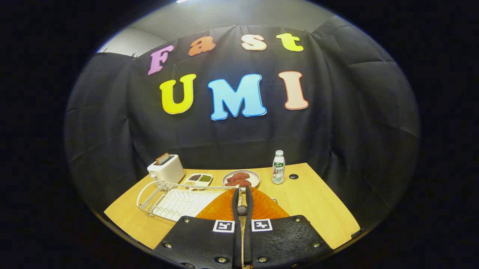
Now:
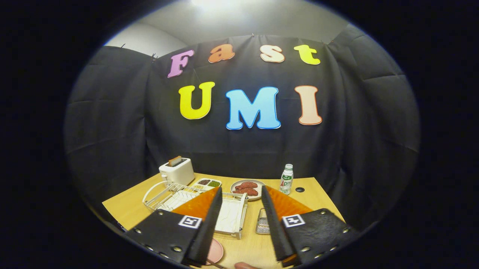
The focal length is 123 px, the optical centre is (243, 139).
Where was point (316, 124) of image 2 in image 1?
[303, 108]
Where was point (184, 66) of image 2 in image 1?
[164, 61]
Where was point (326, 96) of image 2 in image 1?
[311, 81]
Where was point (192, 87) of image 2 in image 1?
[173, 81]
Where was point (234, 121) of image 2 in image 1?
[219, 111]
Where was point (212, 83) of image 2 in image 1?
[193, 76]
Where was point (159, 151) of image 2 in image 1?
[146, 151]
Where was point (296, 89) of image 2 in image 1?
[280, 75]
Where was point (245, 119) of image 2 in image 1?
[229, 108]
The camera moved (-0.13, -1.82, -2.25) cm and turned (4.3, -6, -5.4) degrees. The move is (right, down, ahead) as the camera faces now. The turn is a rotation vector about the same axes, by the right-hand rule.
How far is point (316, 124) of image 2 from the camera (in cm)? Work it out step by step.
In image 1: (303, 108)
Lens distortion: too large to triangulate
Depth by eye: about 68.4 cm
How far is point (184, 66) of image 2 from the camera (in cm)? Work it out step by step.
In image 1: (164, 61)
Lens distortion: too large to triangulate
Depth by eye: about 75.1 cm
